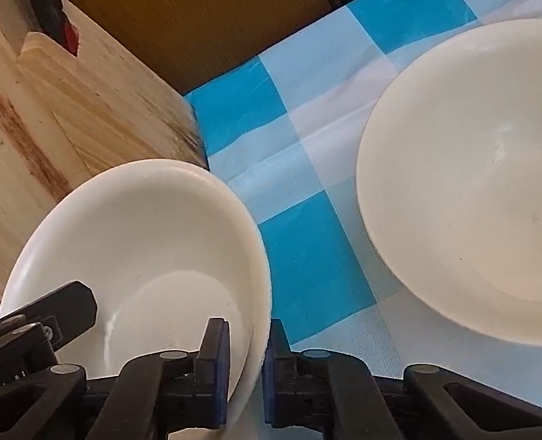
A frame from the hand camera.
Can you see whether the spot at x=332, y=43 or the shallow white dish located at x=143, y=261 is farther from the camera?

the spot at x=332, y=43

Am I right that the spot at x=34, y=77 is closer to the camera than the spot at x=460, y=310, or not? (yes/no)

no

Along the optical axis, what's the offset from the spot at x=61, y=373 to the spot at x=401, y=59?

142 millimetres

does the camera sit more than 100 millimetres from the spot at x=89, y=237
(yes/no)

yes

Let me know the depth of the spot at x=375, y=291.

176 millimetres

how far the spot at x=401, y=59 from the shallow white dish located at x=143, y=261

153 millimetres

